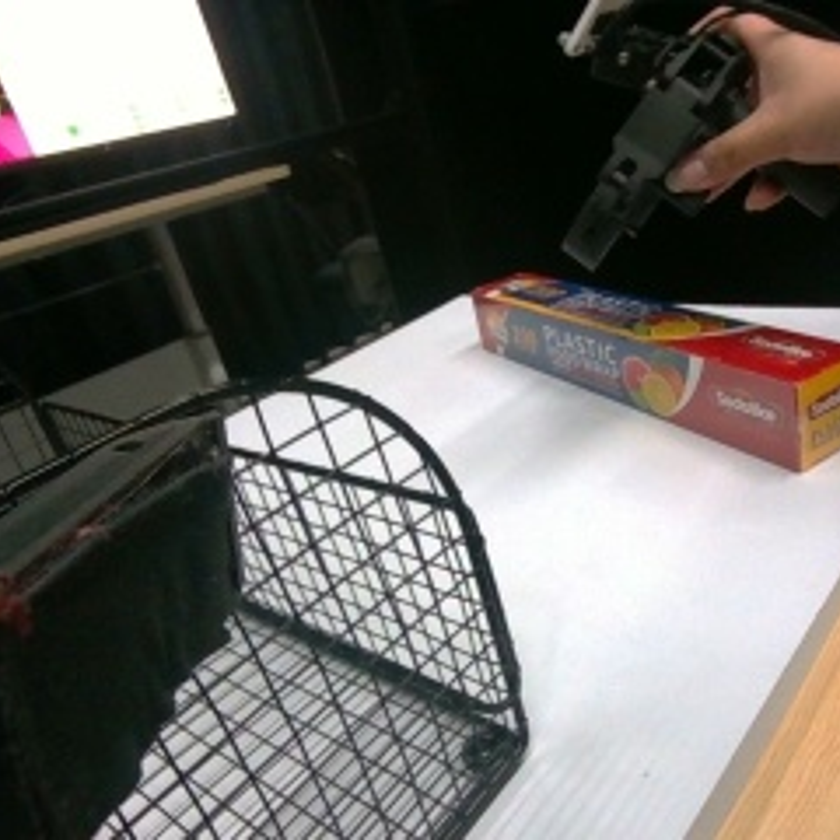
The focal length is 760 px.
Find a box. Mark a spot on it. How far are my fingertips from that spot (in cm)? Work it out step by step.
Where the fingertips would meet: pixel (608, 463), depth ≈ 11.2 cm
Box: pixel (757, 386), depth ≈ 39.0 cm
Ahead = object depth - fingertip depth = 39.0 - 11.2 = 27.8 cm
Right of the fingertips ≈ 10.4 cm
Down from the fingertips ≈ -2.3 cm
Total distance = √(ahead² + right² + down²) = √(27.8² + 10.4² + (-2.3)²) = 29.8 cm
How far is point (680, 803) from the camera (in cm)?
23.4
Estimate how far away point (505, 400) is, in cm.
54.7
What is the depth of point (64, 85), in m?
1.498
